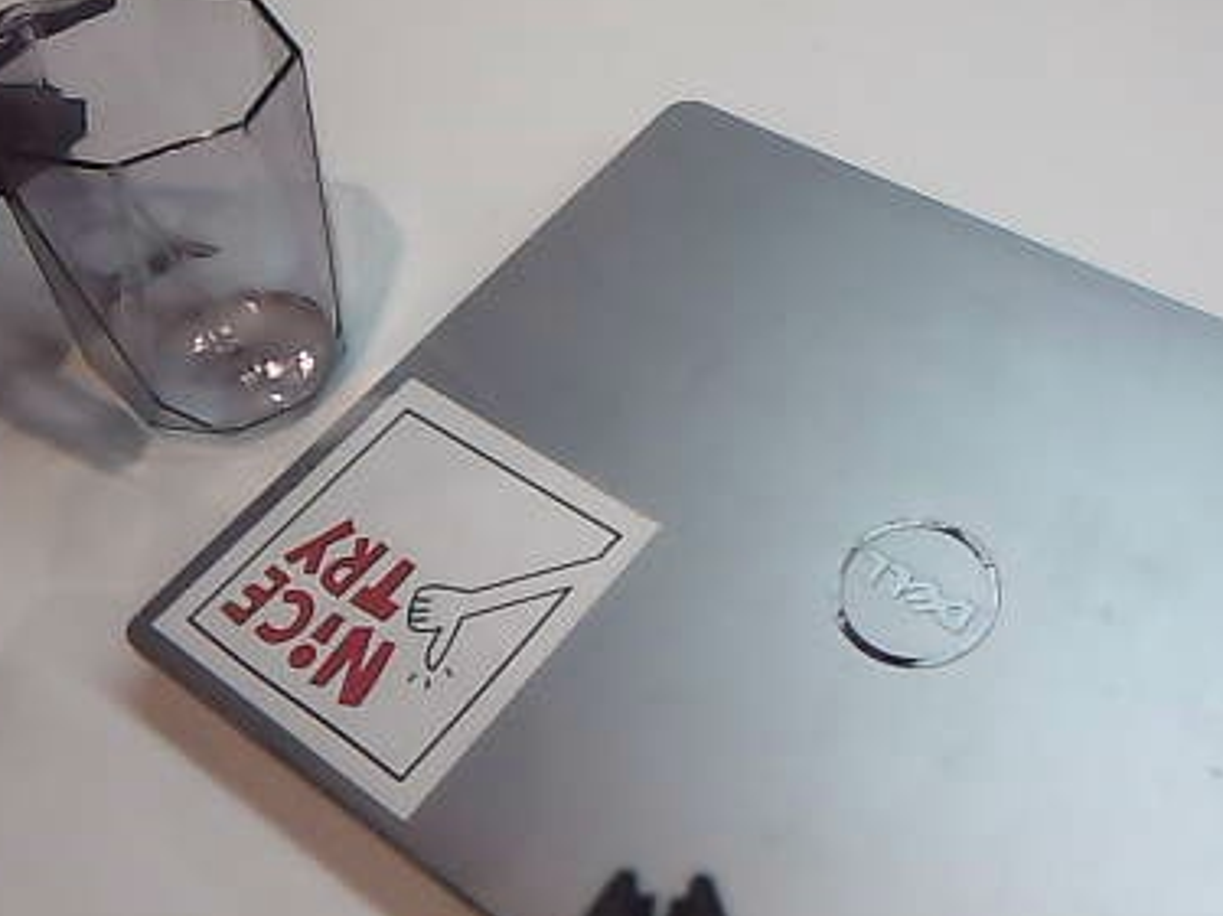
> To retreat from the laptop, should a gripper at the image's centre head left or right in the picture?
Left
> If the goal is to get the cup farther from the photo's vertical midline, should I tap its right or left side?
Right
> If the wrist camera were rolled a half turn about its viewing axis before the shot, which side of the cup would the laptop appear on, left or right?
Left
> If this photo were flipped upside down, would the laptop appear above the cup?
Yes
